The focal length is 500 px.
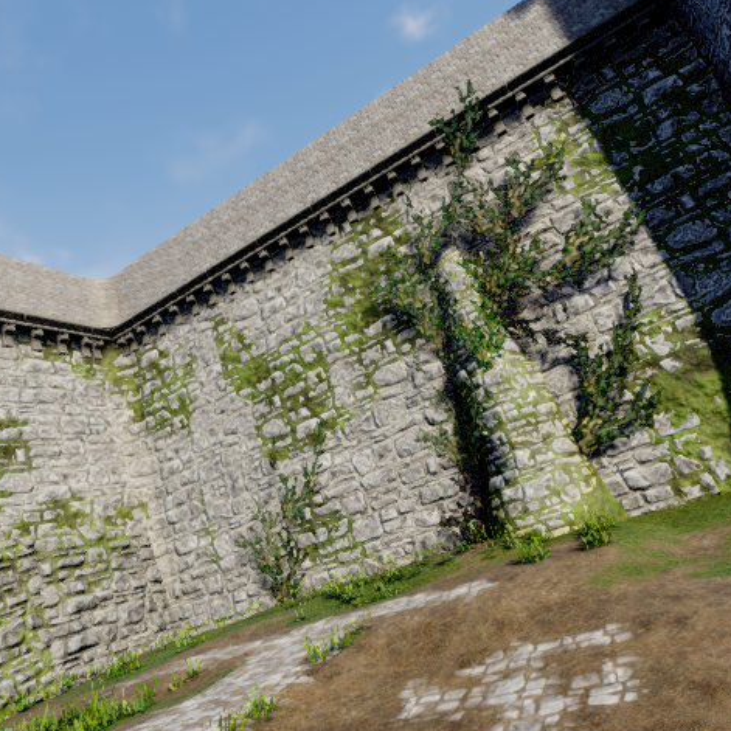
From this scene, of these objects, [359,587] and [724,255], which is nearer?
[724,255]

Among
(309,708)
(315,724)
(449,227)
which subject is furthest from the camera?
(449,227)

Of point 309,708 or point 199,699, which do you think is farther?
point 199,699

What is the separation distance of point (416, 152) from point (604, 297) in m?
8.16

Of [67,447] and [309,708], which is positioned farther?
[67,447]

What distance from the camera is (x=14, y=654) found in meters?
15.4

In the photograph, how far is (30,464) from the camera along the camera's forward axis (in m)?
18.6

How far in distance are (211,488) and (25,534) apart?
5866 millimetres

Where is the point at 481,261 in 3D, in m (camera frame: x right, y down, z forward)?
(3.79, -3.38, 15.63)

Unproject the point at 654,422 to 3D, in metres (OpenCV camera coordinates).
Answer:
(7.97, 1.56, 13.15)

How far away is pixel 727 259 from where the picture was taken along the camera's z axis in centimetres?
1271

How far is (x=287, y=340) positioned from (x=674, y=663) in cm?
1579

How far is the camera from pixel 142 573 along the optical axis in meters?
19.9

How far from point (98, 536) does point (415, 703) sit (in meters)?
16.0

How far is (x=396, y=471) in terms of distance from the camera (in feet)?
54.3

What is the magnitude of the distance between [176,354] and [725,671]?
20.9 m

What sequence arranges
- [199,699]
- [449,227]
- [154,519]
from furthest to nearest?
[154,519]
[449,227]
[199,699]

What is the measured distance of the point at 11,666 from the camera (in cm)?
1512

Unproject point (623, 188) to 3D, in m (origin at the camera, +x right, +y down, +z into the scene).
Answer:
(7.77, -5.34, 14.17)

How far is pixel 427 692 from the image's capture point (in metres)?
7.28

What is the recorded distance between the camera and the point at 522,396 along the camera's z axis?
1397 centimetres

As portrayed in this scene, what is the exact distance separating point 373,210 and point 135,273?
11.7 metres

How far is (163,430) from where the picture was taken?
71.1 feet
